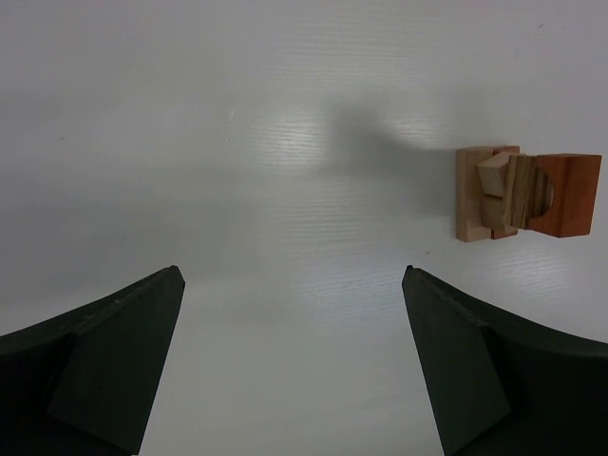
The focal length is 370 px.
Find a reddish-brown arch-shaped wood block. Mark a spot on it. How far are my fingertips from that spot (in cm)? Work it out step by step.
Where the fingertips would meet: pixel (290, 274), depth ≈ 14.9 cm
Reddish-brown arch-shaped wood block: pixel (573, 173), depth ≈ 26.3 cm
Ahead = object depth − fingertip depth = 26.3 − 14.9 = 11.4 cm
Right of the fingertips ≈ 19.6 cm
Down from the fingertips ≈ -5.8 cm
Straight-line distance = √(ahead² + right² + down²) = √(11.4² + 19.6² + (-5.8)²) = 23.4 cm
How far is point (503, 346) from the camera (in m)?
0.075
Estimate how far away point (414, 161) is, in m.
0.342
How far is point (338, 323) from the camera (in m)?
0.361
